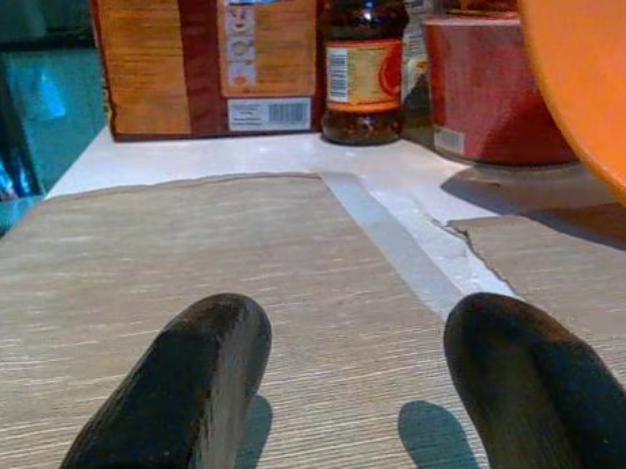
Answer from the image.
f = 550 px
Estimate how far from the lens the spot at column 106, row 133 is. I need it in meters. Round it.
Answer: Roughly 0.48 meters from the viewpoint.
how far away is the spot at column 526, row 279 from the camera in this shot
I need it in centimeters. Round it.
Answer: Around 21 centimeters.
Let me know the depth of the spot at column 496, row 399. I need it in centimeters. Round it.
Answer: About 9 centimeters from the camera.
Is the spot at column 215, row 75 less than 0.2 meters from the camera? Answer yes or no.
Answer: No.
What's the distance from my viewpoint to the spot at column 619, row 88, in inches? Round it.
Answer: About 9 inches from the camera.
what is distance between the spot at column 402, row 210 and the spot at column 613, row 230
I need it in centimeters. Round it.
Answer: Around 10 centimeters, point to point.
